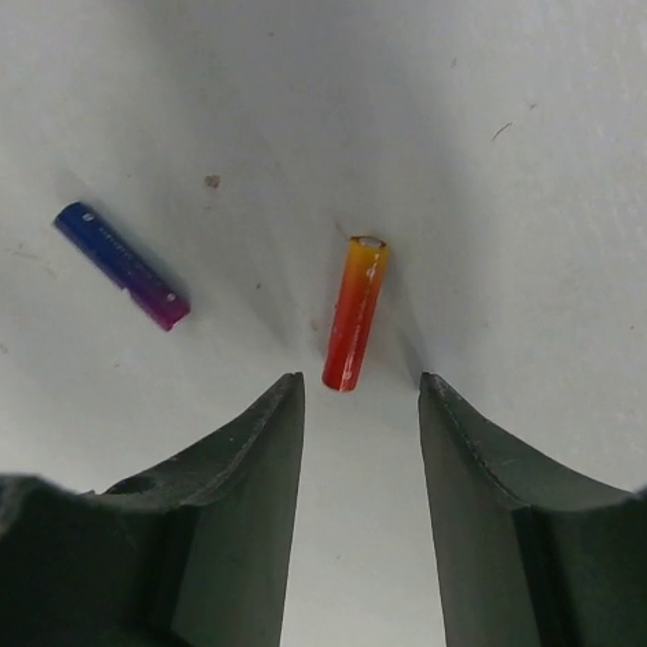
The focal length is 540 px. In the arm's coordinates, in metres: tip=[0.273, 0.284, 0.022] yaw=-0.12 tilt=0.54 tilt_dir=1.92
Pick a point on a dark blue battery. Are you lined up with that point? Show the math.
Dark blue battery: pixel (83, 227)
Going straight down, the gripper lands at: (368, 375)
Offset right in the image ≈ -0.078 m
Offset up in the image ≈ 0.043 m
Image right, in the arm's axes = (cos(yaw), sin(yaw)) = (cos(-0.12), sin(-0.12)) = (0.993, -0.120)
Image up, in the arm's axes = (-sin(yaw), cos(yaw)) = (0.120, 0.993)
Move = offset right × image right + offset up × image up = -0.078 × (0.993, -0.120) + 0.043 × (0.120, 0.993) = (-0.072, 0.052) m
Goal = tip + move = (0.273, 0.284) + (-0.072, 0.052) = (0.201, 0.336) m
Distance to move = √((-0.072)² + 0.052²) = 0.089 m
Lined up (within 0.02 m)? 0.089 ≥ 0.02, so no
